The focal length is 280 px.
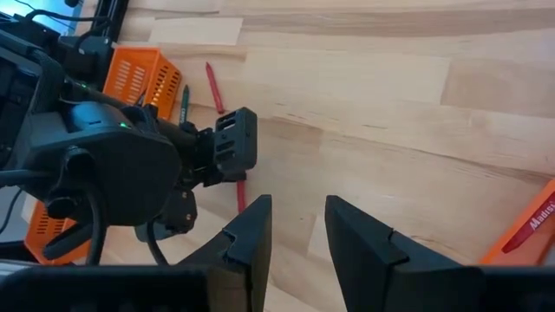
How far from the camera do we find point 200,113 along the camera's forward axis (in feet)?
1.348

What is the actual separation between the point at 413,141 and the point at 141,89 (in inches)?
16.91

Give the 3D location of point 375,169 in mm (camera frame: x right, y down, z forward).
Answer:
(100, 11, 282)

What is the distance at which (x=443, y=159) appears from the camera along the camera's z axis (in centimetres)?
25.4

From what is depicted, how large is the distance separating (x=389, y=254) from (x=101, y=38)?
25.03 inches

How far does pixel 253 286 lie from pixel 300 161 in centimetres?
26.2

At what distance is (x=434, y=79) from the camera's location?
26.8cm

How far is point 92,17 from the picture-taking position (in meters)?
0.556

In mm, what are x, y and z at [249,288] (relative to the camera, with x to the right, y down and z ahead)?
(-6, 28, 60)

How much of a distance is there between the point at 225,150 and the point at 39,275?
0.677 ft

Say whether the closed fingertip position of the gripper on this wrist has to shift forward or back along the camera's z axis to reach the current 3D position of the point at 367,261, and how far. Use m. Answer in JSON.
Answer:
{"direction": "back", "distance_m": 0.039}

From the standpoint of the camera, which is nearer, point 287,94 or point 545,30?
point 545,30

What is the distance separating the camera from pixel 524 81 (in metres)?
0.234

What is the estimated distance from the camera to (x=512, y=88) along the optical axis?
237 millimetres

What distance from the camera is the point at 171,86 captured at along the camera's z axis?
423 mm

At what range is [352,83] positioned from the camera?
30.6 centimetres

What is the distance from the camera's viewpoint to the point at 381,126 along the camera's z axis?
0.285m

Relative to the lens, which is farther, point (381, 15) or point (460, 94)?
point (381, 15)

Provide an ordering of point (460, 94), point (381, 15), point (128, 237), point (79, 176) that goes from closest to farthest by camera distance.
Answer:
1. point (79, 176)
2. point (460, 94)
3. point (381, 15)
4. point (128, 237)

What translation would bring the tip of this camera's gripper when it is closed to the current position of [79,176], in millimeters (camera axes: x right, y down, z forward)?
(-115, -9, 38)

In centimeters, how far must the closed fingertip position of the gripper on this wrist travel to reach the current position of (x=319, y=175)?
20.4

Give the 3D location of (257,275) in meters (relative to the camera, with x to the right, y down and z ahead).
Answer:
(-0.005, 0.029, 0.069)

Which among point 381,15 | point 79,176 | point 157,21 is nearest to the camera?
point 79,176

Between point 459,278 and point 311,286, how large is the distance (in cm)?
28.1

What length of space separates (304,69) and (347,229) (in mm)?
286

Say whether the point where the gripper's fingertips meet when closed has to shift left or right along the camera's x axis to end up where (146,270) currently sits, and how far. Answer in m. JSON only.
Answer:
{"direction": "left", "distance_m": 0.027}
